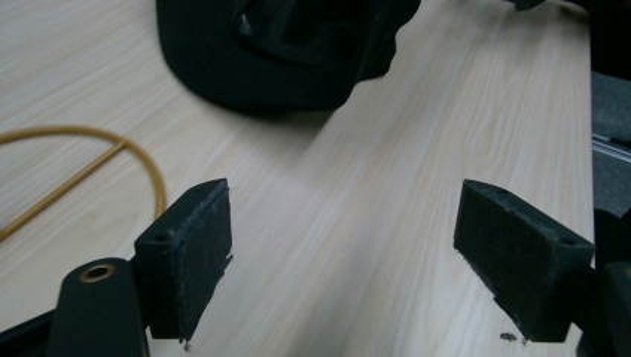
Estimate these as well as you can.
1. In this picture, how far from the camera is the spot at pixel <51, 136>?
8.4 inches
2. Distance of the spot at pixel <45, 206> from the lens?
7.1 inches
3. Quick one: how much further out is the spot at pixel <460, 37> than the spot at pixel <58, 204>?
5.3 inches
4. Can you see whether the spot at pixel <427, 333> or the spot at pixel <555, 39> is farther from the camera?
The spot at pixel <555, 39>
